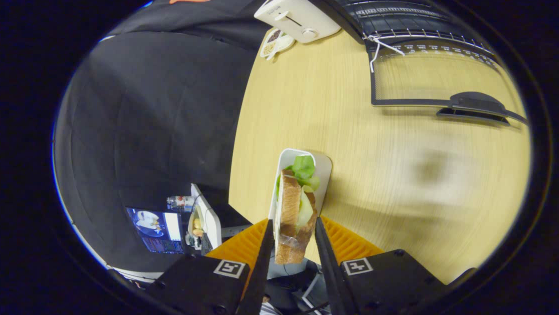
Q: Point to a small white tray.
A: (324, 169)
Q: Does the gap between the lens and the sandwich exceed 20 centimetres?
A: no
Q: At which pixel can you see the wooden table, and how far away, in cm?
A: (394, 175), 16.4 centimetres
